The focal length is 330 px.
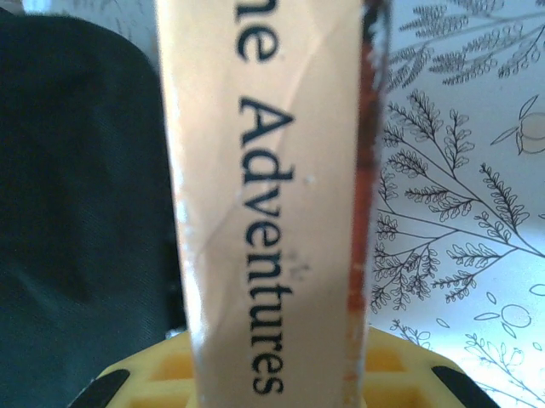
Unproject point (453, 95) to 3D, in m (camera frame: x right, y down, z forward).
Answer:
(0.069, -0.042, 0.127)

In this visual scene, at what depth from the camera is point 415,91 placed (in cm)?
13.7

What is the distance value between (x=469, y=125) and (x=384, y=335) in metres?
0.09

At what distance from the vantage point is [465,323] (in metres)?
0.14

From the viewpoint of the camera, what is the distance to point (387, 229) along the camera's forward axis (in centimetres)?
15.5

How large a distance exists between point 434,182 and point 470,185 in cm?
1.3

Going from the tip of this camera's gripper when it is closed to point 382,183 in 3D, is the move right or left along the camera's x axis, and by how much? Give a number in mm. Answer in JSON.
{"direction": "right", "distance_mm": 48}

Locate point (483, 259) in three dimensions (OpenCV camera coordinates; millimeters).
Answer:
(81, 22, 128)

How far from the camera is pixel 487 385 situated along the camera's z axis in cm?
13.4

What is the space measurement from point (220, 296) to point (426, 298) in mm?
123

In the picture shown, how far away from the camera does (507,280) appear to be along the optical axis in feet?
0.41

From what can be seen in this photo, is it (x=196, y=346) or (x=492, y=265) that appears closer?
(x=196, y=346)

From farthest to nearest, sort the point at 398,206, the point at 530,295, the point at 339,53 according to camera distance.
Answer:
the point at 398,206, the point at 530,295, the point at 339,53

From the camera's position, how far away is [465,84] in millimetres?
124

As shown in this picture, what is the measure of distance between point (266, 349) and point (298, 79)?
1.69 inches

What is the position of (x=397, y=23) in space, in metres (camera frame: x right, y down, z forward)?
(0.051, -0.076, 0.138)

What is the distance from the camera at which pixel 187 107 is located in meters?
0.05

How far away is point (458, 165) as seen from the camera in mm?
130

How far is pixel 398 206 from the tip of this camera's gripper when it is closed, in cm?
8.5

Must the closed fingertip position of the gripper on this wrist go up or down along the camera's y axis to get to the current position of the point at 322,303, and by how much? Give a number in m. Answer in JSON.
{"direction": "up", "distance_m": 0.020}

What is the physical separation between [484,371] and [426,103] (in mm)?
111

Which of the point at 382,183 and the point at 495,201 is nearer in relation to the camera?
the point at 495,201

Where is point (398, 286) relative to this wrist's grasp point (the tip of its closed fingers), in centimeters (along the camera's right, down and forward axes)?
(5.6, 0.3, 6.1)

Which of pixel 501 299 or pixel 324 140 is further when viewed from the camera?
pixel 501 299

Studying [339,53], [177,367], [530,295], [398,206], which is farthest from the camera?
[398,206]

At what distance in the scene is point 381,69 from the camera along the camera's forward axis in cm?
4.6

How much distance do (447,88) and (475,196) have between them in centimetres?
4.3
